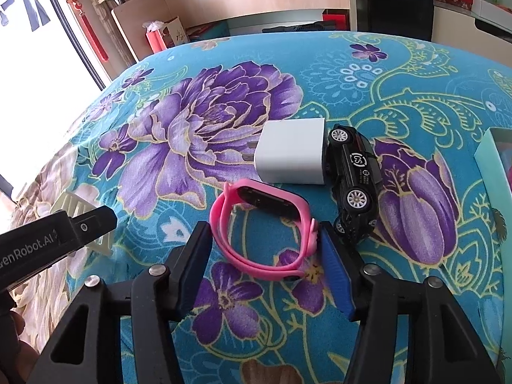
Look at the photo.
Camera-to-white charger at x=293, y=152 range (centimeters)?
13.2cm
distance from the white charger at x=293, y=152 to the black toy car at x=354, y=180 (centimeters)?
4.0cm
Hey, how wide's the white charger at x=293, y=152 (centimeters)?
4.1cm
